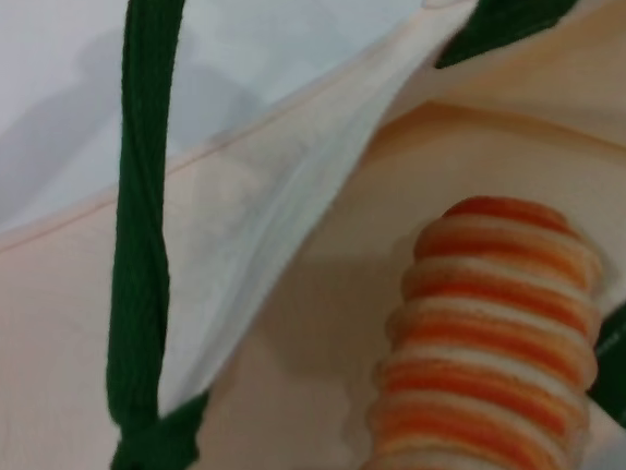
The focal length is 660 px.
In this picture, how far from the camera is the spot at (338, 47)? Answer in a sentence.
That's 38 centimetres.
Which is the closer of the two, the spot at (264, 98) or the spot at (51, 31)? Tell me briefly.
Looks like the spot at (264, 98).
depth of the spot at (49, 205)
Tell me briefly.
34 centimetres.
